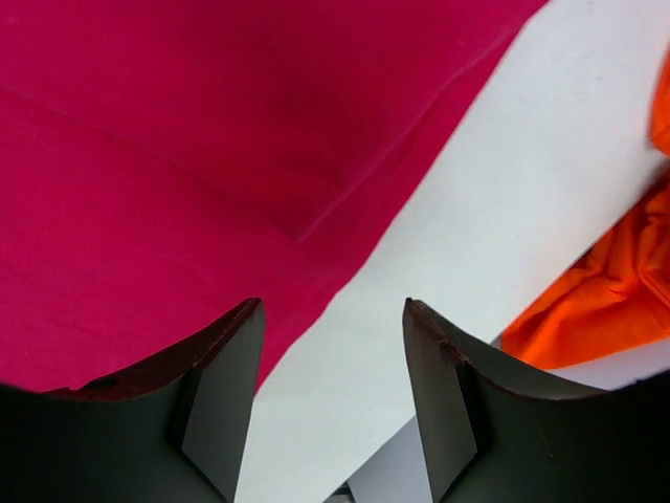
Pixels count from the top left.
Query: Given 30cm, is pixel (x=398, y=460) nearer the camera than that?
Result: No.
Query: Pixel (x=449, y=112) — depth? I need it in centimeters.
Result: 19.2cm.
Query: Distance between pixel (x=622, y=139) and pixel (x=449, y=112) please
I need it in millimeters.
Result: 144mm.
